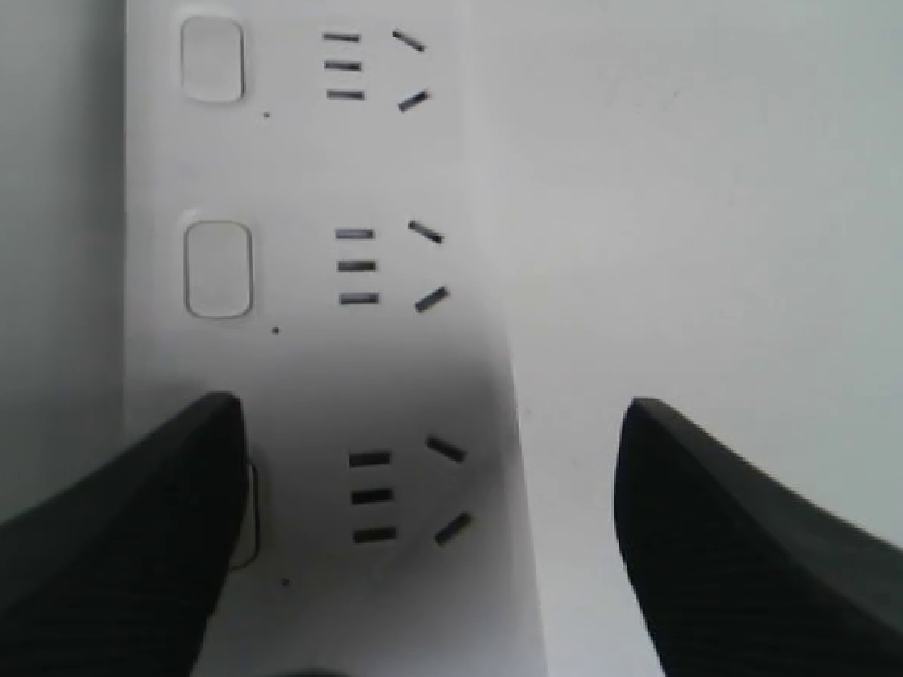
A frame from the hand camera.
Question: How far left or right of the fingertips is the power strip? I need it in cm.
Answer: 2.2 centimeters left

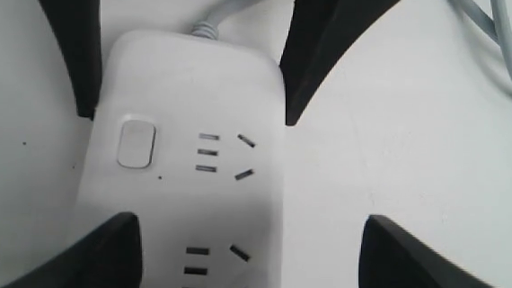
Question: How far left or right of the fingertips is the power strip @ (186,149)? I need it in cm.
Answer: 2.2 centimeters left

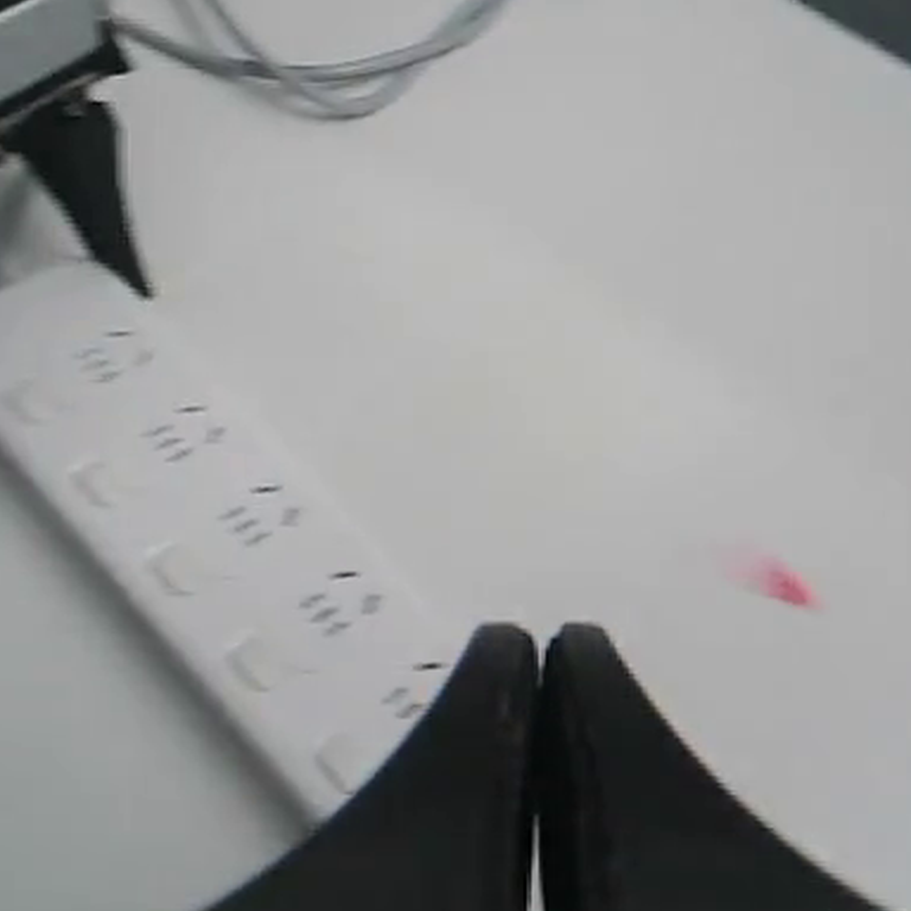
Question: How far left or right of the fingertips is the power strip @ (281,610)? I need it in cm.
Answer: 7.8 centimeters left

